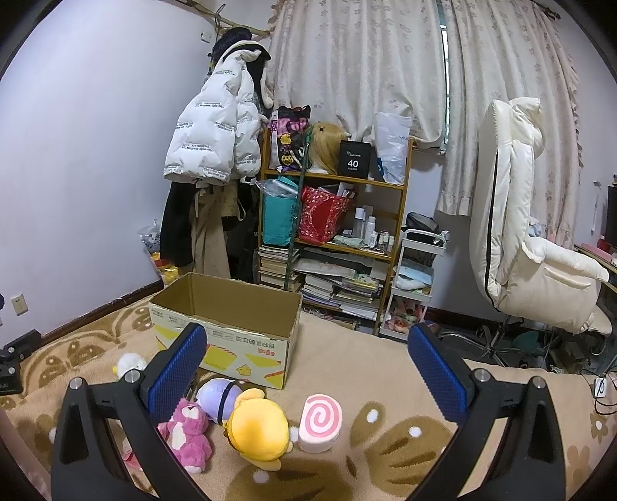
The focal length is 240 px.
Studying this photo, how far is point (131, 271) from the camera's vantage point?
1.094 metres

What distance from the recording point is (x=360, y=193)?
1265 millimetres

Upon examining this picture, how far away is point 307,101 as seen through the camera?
1118mm

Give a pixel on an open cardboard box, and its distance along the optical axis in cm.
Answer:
[231,332], 31.3 cm

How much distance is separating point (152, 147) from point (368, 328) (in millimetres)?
1564

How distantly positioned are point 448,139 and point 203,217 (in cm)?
129.5

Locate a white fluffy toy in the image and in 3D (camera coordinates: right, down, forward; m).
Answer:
(129, 362), at (-0.293, 0.177, 0.279)

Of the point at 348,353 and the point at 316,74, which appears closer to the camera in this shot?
the point at 348,353

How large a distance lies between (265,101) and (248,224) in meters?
0.720

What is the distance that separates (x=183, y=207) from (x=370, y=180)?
89.2 centimetres

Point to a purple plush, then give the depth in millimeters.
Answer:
(216,397), 271 millimeters

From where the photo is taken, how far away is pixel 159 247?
3.598ft

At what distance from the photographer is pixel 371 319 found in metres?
1.140

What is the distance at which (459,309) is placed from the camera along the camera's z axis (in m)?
1.220

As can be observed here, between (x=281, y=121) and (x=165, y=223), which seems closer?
(x=281, y=121)

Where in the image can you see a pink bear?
[185, 432]

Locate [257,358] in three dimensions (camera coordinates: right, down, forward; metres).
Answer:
(-0.076, 0.153, 0.326)

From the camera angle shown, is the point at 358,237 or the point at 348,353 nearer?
the point at 348,353

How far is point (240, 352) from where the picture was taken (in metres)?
0.326

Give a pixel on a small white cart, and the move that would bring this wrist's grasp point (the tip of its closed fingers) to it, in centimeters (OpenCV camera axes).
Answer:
(413, 285), offset (47.2, 10.0, 86.5)

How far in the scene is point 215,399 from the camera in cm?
26.8

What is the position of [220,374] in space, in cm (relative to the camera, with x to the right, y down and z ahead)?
(-15.2, 20.6, 35.5)

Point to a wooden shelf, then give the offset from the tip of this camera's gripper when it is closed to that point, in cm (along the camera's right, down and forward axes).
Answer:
[367,253], offset (27.1, -4.6, 93.9)
